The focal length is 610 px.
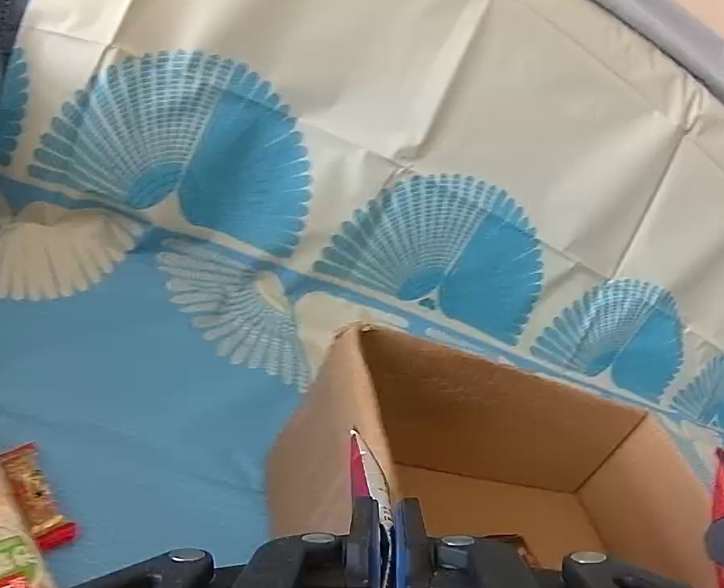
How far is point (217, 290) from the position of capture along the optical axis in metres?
0.543

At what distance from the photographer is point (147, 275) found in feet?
1.651

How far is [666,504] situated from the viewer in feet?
1.311

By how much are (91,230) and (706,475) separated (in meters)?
0.799

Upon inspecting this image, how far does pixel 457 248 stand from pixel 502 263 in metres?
0.062

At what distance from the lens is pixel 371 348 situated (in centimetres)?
35.8

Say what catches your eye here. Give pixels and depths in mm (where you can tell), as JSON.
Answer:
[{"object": "open cardboard box", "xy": [489, 393], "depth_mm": 397}, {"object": "thin snack packet", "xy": [370, 471]}, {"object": "small red bar", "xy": [36, 492], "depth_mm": 277}]

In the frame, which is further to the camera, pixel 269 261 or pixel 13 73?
pixel 269 261

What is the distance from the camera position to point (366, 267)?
2.005 ft

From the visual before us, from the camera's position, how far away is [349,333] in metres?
0.337

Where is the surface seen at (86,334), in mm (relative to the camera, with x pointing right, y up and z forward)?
(-205, -26, 416)

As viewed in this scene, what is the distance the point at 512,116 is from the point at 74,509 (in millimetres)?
538

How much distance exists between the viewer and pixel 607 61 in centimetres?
61.2

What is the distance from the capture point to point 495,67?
0.581 m

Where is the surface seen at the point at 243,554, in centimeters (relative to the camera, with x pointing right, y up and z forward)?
(-7.2, -15.2, 32.8)

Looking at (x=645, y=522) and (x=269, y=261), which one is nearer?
(x=645, y=522)

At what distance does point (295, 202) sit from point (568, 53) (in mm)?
337

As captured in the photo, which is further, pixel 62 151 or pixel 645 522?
pixel 62 151
